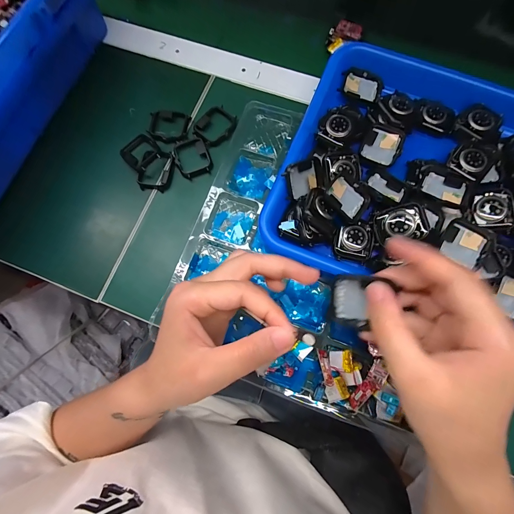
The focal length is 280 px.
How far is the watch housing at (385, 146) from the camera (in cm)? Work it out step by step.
Endpoints: (390, 127), (377, 164)
Actual size ≈ 3.9 cm
Size in pixels = √((390 − 377)² + (164 − 127)²) = 39 px
Distance from the camera = focal length × actual size ÷ size in pixels = 280 × 3.9 ÷ 39 = 28.0 cm
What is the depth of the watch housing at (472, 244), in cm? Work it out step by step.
Endpoints: (441, 237), (497, 270)
Actual size ≈ 5.7 cm
Size in pixels = √((497 − 441)² + (270 − 237)²) = 65 px
Distance from the camera = focal length × actual size ÷ size in pixels = 280 × 5.7 ÷ 65 = 24.6 cm
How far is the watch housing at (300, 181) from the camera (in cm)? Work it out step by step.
Endpoints: (285, 180), (320, 167)
Actual size ≈ 3.6 cm
Size in pixels = √((320 − 285)² + (180 − 167)²) = 37 px
Distance from the camera = focal length × actual size ÷ size in pixels = 280 × 3.6 ÷ 37 = 27.2 cm
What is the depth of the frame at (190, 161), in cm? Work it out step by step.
Endpoints: (185, 140), (198, 176)
Actual size ≈ 4.2 cm
Size in pixels = √((198 − 185)² + (176 − 140)²) = 38 px
Distance from the camera = focal length × actual size ÷ size in pixels = 280 × 4.2 ÷ 38 = 30.9 cm
